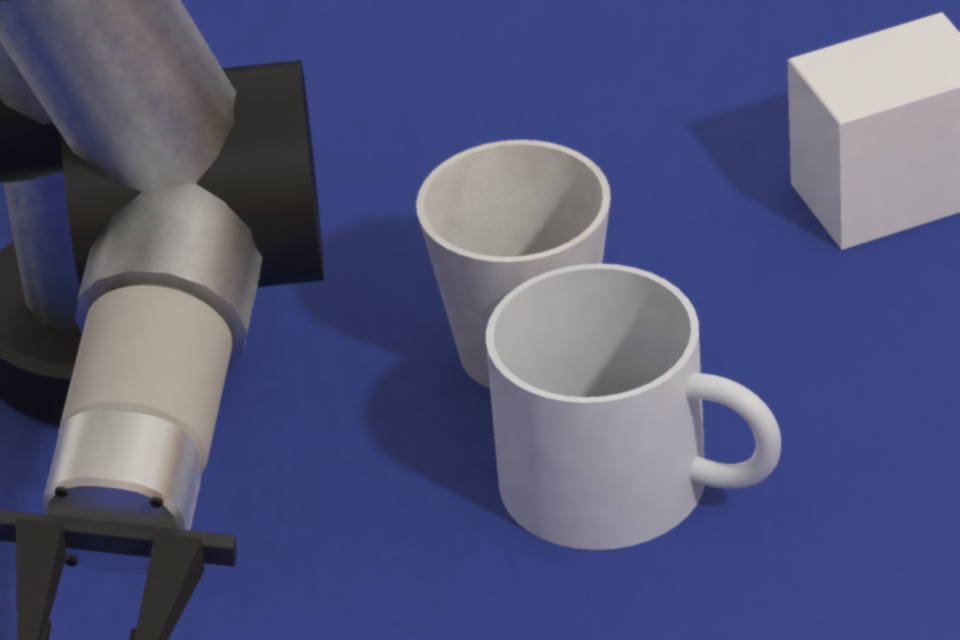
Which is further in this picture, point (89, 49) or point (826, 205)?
point (826, 205)

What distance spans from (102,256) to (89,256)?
15 mm

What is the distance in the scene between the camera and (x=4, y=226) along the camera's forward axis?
5.941ft

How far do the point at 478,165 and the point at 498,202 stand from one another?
21 millimetres

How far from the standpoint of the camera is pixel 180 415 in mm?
1479

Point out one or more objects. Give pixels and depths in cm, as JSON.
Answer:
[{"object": "box", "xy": [878, 130], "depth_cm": 172.4}]

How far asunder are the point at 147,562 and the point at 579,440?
194 mm

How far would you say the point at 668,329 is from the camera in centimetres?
164.1

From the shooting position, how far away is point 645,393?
1582mm

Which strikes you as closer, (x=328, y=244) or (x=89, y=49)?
(x=89, y=49)

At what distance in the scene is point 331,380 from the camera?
1717mm

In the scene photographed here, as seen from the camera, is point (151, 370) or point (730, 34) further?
point (730, 34)

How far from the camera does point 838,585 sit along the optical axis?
160.4 cm

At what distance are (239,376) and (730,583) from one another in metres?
0.24

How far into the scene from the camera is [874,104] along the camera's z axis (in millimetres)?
1721

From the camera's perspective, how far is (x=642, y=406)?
1.58 metres

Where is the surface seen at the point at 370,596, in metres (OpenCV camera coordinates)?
(-0.043, 0.108, 1.617)

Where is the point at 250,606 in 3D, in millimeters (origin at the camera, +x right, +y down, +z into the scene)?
(-90, 112, 1617)
